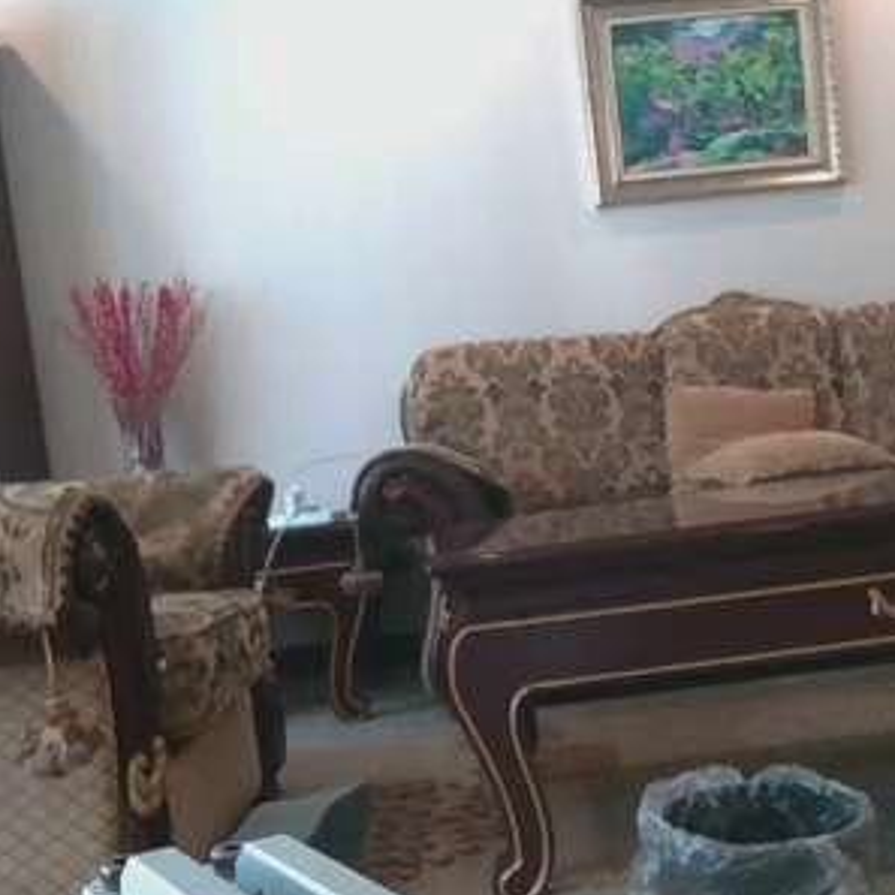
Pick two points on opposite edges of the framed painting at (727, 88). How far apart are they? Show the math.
Real size ≈ 79.7 cm
Edge pixels: (587, 100), (834, 80)
Apparent size = √((834 − 587)² + (100 − 80)²) = 248 px
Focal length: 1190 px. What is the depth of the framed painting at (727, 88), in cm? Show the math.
Depth = focal length × real size / apparent size = 1190 × 79.7 / 248 = 382.4 cm
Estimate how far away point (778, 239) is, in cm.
385.5
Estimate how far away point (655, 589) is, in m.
1.69
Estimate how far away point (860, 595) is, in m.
1.72
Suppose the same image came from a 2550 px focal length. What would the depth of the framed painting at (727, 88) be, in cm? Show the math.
Depth = focal length × real size / apparent size = 2550 × 79.7 / 248 = 819.5 cm
